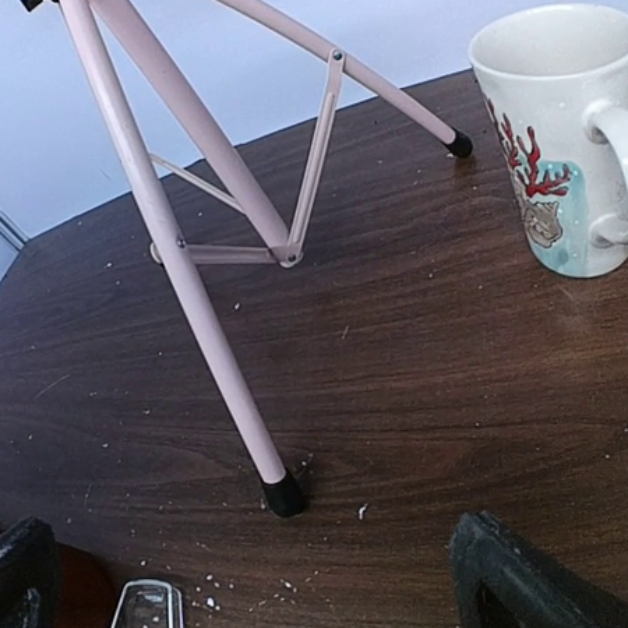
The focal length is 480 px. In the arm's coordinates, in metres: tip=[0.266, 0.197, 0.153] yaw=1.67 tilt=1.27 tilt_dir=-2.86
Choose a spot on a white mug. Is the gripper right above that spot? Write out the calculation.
White mug: at (593, 196)
Going straight down, the gripper lands at: (414, 609)
Error right in the picture ≈ 0.151 m
Error up in the picture ≈ 0.140 m
Picture right, in the arm's axes = (cos(yaw), sin(yaw)) = (cos(1.67), sin(1.67)) = (-0.099, 0.995)
Picture up, in the arm's axes = (-sin(yaw), cos(yaw)) = (-0.995, -0.099)
Move = error right × picture right + error up × picture up = 0.151 × (-0.099, 0.995) + 0.140 × (-0.995, -0.099) = (-0.154, 0.136) m
Target = tip + move = (0.266, 0.197) + (-0.154, 0.136) = (0.112, 0.333) m
Length of the move = √((-0.154)² + 0.136²) = 0.205 m
Lined up (within 0.02 m)? 0.205 ≥ 0.02, so no
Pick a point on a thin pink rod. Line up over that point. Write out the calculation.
Thin pink rod: at (373, 83)
Going straight down, the gripper lands at: (414, 609)
Error right in the picture ≈ 0.078 m (as if seen from straight overhead; perspective puts the point's pixel left of the landing spot)
Error up in the picture ≈ 0.287 m
Picture right, in the arm's axes = (cos(yaw), sin(yaw)) = (cos(1.67), sin(1.67)) = (-0.099, 0.995)
Picture up, in the arm's axes = (-sin(yaw), cos(yaw)) = (-0.995, -0.099)
Move = error right × picture right + error up × picture up = 0.078 × (-0.099, 0.995) + 0.287 × (-0.995, -0.099) = (-0.293, 0.049) m
Target = tip + move = (0.266, 0.197) + (-0.293, 0.049) = (-0.027, 0.246) m
Length of the move = √((-0.293)² + 0.049²) = 0.297 m
Lined up before moving (within 0.02 m)? 0.297 ≥ 0.02, so no
